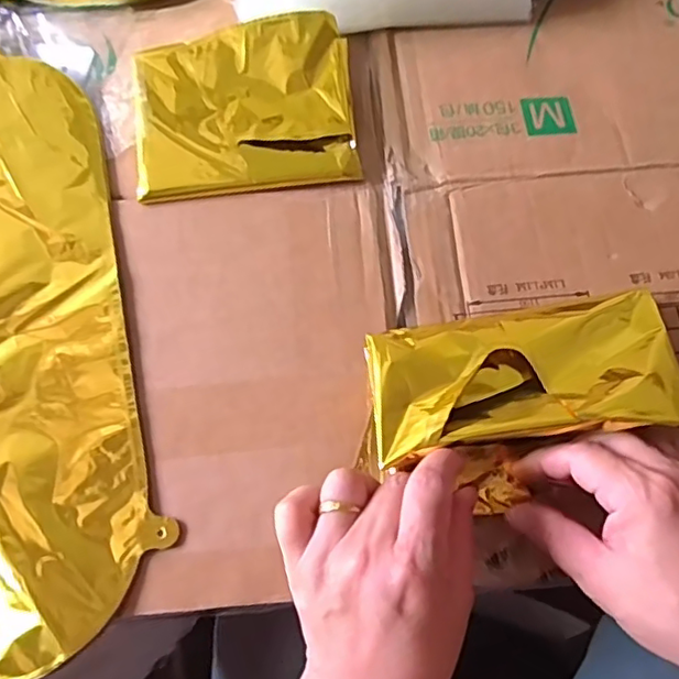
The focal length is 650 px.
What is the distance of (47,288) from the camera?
16.06 inches

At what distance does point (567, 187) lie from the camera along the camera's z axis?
0.417 metres

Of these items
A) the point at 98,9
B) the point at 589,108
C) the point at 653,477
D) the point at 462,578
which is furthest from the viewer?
the point at 98,9

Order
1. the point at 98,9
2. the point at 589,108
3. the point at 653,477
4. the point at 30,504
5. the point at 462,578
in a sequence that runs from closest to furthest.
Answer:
the point at 653,477 < the point at 462,578 < the point at 30,504 < the point at 589,108 < the point at 98,9

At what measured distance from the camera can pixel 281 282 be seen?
1.321 ft

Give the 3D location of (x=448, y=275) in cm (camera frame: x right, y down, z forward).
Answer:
(6.7, -3.8, 39.6)

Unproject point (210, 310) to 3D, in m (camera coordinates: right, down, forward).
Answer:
(-0.075, -0.016, 0.396)

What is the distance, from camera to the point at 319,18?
46.3 centimetres

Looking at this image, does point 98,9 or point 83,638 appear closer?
point 83,638

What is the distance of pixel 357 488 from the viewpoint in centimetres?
29.6

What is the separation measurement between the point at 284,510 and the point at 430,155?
25.8cm

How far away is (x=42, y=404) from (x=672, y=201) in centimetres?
39.9

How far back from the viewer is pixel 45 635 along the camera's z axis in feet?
1.033

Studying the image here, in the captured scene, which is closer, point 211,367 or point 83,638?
point 83,638

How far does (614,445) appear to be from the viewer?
0.302m

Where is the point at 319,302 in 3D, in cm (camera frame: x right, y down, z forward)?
(-1.1, -2.2, 39.5)

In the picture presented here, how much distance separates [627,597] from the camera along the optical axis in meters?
0.262

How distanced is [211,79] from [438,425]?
294 millimetres

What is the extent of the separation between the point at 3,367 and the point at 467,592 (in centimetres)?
28.4

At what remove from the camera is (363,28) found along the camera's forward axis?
48.5 centimetres

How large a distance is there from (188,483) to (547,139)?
1.027 ft

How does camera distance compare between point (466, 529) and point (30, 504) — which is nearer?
point (466, 529)

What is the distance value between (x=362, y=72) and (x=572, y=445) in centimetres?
31.1
